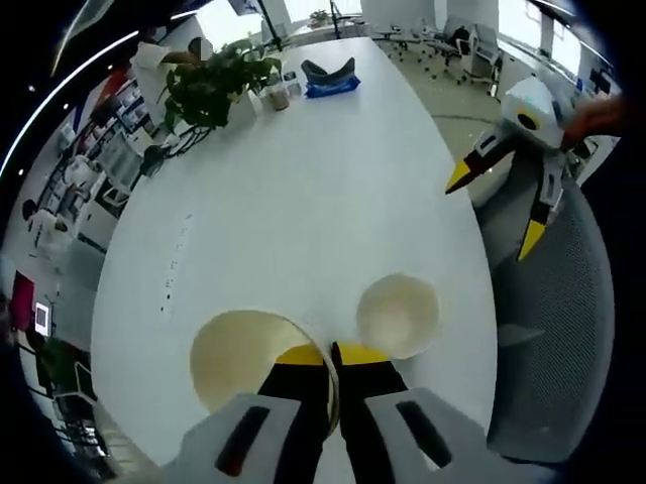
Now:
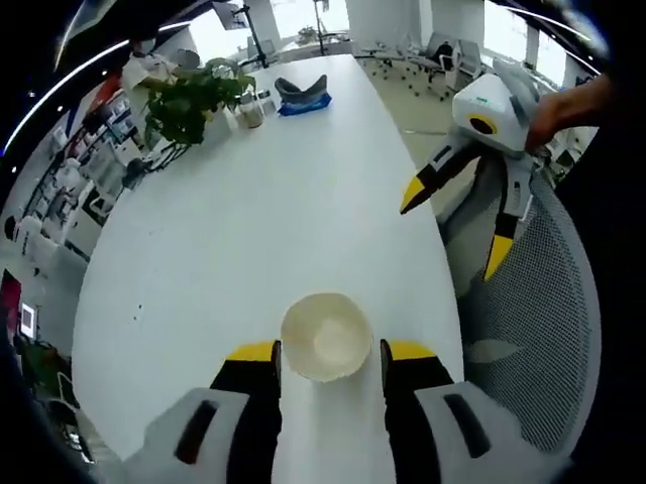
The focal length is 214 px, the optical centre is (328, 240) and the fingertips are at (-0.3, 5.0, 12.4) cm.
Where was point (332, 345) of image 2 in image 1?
[402, 325]
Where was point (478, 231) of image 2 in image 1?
[513, 216]
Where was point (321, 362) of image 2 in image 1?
[391, 342]
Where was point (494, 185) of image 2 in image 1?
[529, 175]
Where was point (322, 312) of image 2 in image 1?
[398, 292]
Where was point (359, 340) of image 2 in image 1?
[429, 320]
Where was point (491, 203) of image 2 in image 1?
[525, 191]
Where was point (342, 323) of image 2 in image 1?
[414, 303]
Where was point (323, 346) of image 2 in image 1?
[393, 326]
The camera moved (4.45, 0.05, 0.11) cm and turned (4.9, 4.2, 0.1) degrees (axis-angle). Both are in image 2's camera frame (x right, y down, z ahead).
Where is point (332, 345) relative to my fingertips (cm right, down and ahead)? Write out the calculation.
Match in image 1: (402, 325)
Lens distortion: too large to triangulate
Depth ~ 16.7 cm
Right of the camera ~ 0.4 cm
Down from the camera ~ 8.9 cm
Offset = (right, down, depth) - fingertips = (0.4, 8.9, 16.7) - (-0.3, 5.0, 12.4) = (0.7, 3.9, 4.3) cm
Is that point where the fingertips would close? no
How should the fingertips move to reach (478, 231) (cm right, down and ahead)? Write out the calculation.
Match in image 1: (513, 216)
Lens distortion: too large to triangulate
Depth ~ 24.8 cm
Right of the camera ~ 21.4 cm
Down from the camera ~ -1.3 cm
Offset = (right, down, depth) - fingertips = (21.4, -1.3, 24.8) - (-0.3, 5.0, 12.4) = (21.7, -6.3, 12.4) cm
Is that point where the fingertips would close? no
